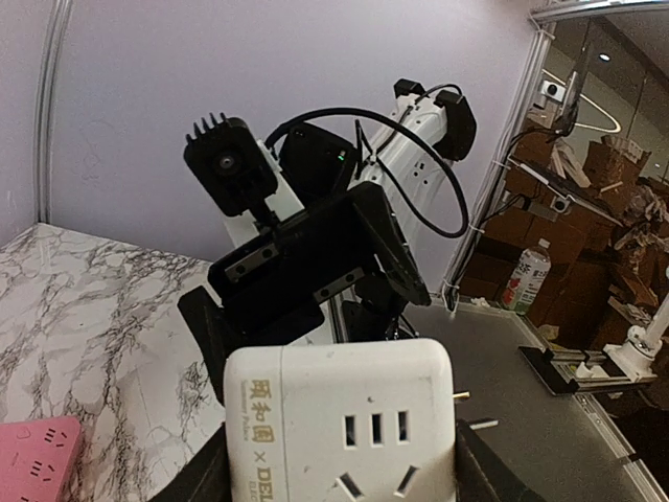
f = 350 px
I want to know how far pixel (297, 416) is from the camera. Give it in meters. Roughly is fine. ~0.08 m
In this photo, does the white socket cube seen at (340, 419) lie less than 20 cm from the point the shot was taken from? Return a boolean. true
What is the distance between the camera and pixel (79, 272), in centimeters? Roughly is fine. ~53 cm
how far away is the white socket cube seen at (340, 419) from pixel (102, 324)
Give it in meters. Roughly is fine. ~0.52 m
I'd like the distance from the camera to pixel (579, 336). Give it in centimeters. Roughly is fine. ~262 cm
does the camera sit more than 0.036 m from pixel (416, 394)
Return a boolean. true
